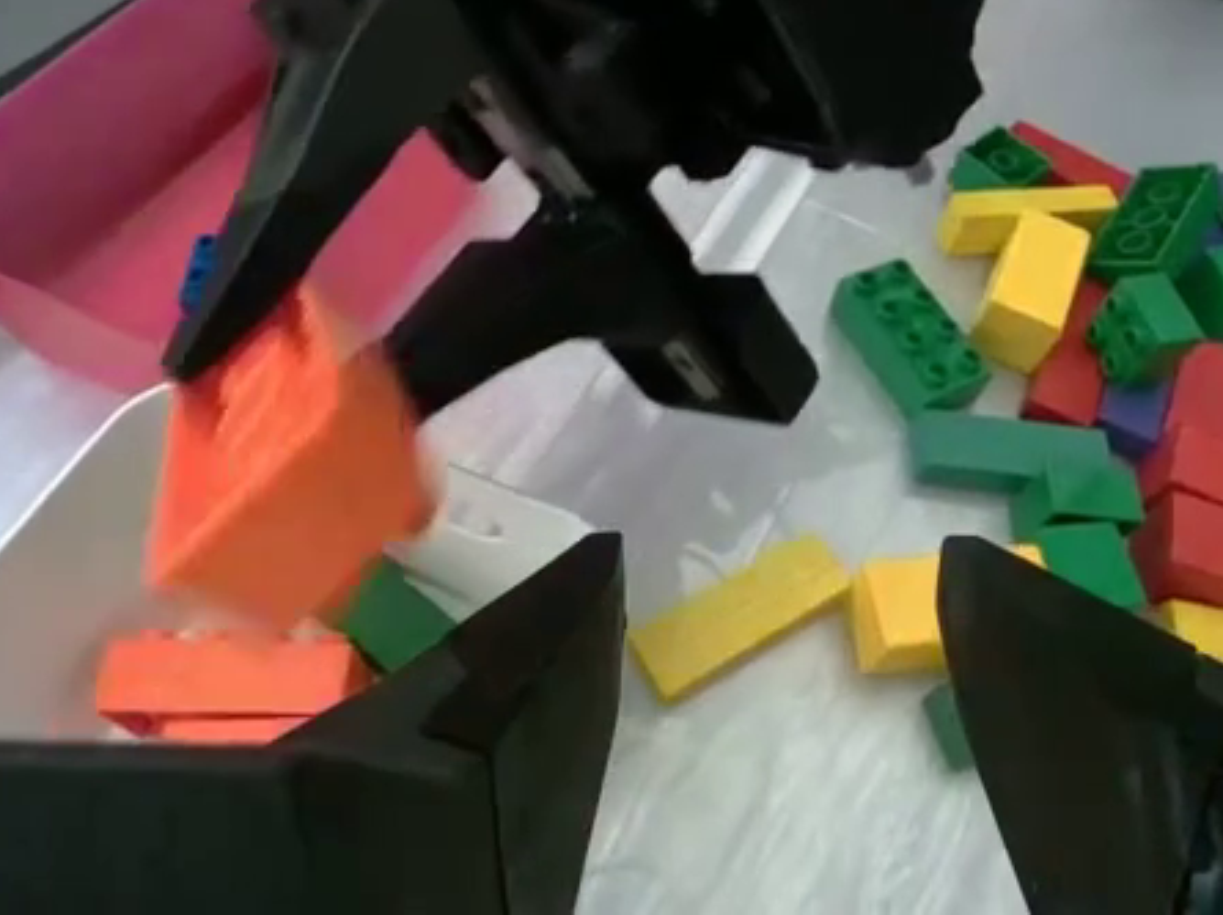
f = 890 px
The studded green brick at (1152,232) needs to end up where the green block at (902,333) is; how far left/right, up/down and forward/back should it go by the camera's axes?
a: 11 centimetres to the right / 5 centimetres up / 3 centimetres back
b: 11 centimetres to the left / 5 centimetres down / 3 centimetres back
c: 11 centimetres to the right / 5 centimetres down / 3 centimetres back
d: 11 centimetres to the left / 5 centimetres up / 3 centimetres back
b: 11 centimetres to the left / 5 centimetres down / 3 centimetres back
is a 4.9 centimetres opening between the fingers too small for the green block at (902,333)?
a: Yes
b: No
b: No
